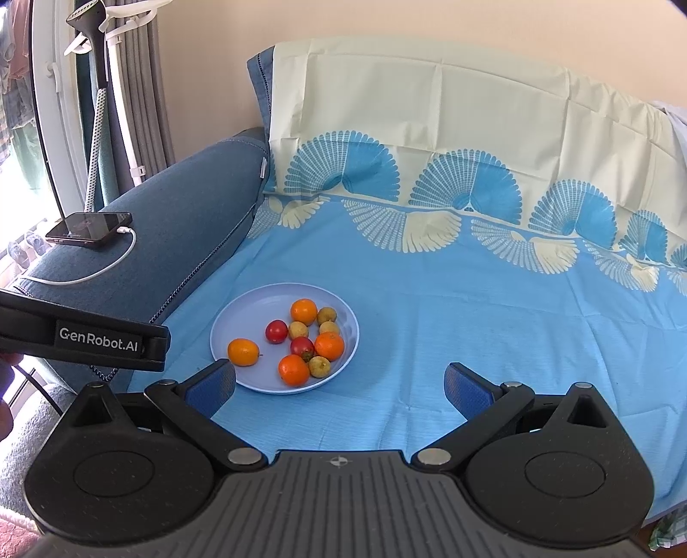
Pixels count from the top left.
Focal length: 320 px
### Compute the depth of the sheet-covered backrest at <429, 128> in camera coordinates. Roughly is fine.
approximately 62 cm

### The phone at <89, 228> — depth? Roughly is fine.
approximately 34 cm

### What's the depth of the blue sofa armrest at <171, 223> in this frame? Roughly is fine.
approximately 43 cm

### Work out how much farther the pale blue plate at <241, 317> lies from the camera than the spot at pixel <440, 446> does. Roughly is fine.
approximately 38 cm

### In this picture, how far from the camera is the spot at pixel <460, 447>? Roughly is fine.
approximately 6 cm

